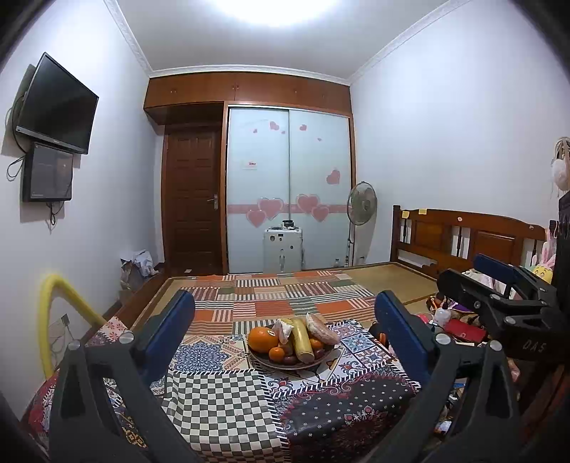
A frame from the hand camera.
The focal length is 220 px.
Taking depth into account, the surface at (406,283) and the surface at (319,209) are 1.40 m apart.
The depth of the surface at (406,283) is 1.29 m.
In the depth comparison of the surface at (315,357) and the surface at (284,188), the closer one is the surface at (315,357).
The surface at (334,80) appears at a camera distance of 2.31 m.
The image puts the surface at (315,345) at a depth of 0.42 m.
